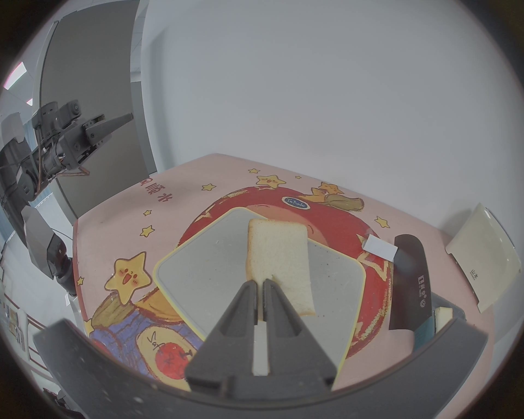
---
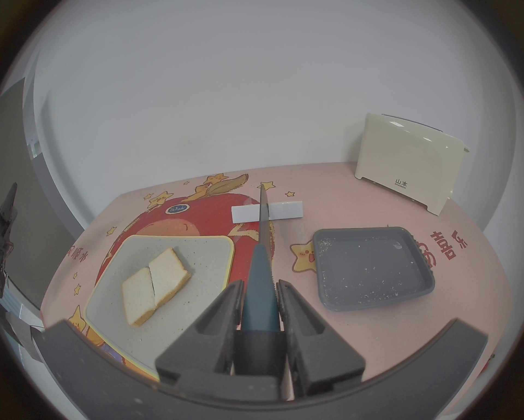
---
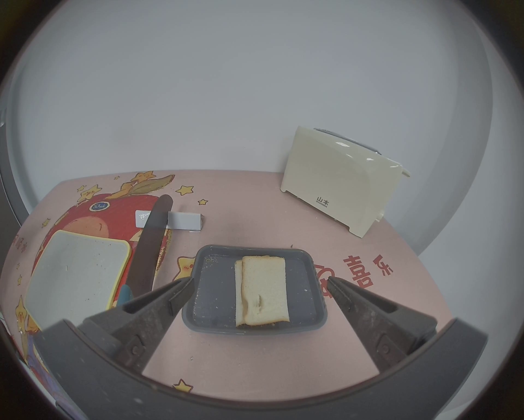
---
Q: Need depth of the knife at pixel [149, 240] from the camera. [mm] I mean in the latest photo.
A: approx. 140 mm
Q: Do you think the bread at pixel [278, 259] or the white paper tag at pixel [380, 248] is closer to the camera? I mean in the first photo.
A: the bread
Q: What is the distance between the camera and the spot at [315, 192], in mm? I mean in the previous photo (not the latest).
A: approx. 289 mm
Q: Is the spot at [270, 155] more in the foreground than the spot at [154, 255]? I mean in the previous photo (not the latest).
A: no
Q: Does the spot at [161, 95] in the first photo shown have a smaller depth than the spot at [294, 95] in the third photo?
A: no
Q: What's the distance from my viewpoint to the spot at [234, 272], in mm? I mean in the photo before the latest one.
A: approx. 170 mm
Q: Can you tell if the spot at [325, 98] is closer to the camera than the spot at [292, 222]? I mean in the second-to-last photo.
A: no
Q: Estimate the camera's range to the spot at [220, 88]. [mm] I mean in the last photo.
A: approx. 274 mm
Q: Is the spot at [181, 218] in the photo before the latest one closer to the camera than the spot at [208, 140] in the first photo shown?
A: yes
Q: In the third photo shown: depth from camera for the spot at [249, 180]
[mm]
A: approx. 396 mm
